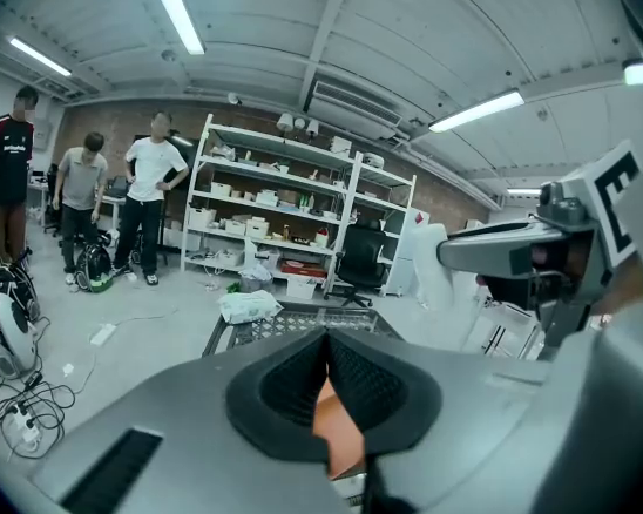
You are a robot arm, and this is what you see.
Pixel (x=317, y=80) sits 1.5 metres from the camera.
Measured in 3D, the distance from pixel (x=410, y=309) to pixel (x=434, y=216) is 2.1 metres.
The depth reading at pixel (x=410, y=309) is 2.5 metres.
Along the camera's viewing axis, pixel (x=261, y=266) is 2.0 metres out.
